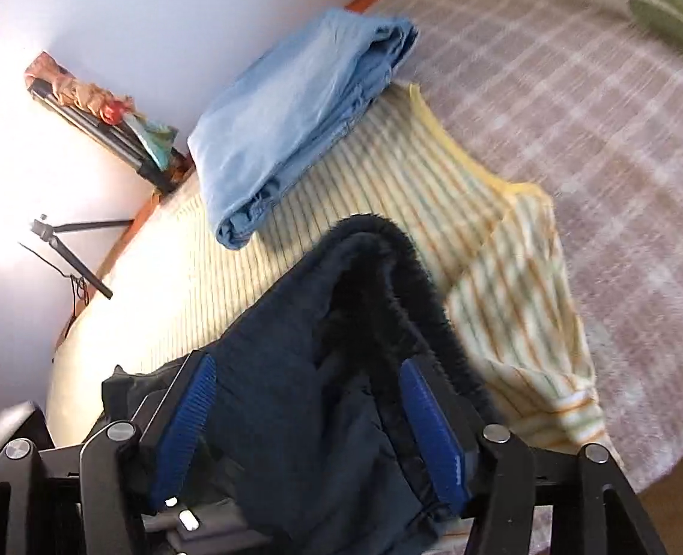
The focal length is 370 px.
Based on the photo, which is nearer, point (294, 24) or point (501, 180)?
point (501, 180)

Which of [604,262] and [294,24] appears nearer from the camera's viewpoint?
[604,262]

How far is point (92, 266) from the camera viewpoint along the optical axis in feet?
2.201

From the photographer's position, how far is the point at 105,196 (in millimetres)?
577

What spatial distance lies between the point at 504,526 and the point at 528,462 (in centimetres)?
2.0

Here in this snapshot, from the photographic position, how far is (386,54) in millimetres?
275

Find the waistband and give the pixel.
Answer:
(397, 270)

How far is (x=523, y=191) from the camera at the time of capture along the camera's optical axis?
201mm

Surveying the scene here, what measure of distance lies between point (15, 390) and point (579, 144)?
1489 mm

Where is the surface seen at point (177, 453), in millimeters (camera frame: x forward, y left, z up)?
(75, 38, -43)

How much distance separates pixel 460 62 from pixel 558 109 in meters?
0.114

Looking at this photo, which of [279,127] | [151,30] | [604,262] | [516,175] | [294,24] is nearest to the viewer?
[604,262]

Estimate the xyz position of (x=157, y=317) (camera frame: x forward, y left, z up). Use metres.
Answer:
(0.412, 0.222, -0.050)

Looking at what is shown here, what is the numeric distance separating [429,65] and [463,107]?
0.264 feet

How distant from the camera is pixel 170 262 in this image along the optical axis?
44.2 cm

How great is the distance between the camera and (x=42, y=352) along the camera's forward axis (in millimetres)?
787

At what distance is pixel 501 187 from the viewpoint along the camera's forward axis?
21.9cm

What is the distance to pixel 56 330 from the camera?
754 mm
